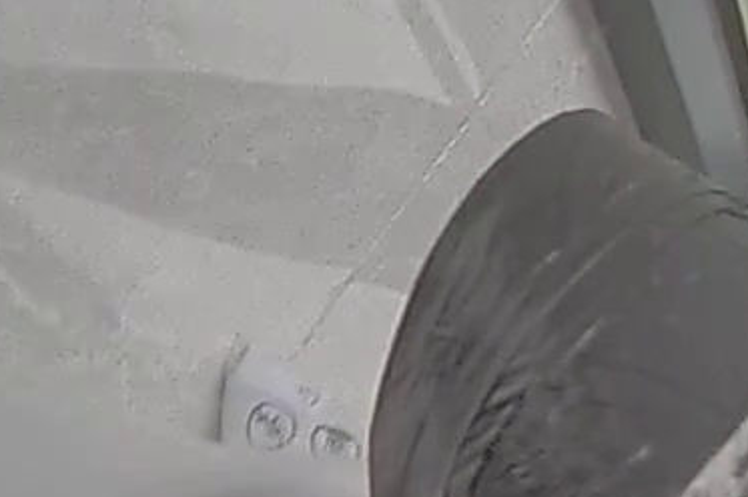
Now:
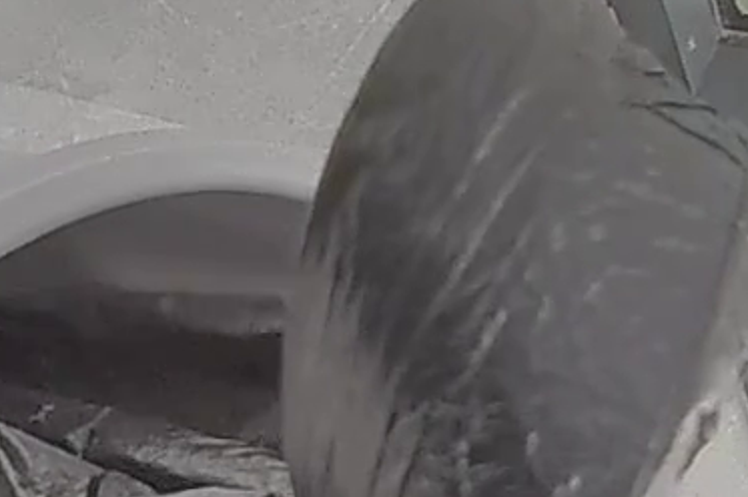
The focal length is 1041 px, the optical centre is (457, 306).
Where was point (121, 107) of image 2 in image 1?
[167, 284]
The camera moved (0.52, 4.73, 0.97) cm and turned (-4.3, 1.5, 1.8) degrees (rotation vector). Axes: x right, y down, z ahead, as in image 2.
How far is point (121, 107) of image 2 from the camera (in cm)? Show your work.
In image 1: (167, 284)
Lens distortion: too large to triangulate
Depth by eye ~ 43.4 cm
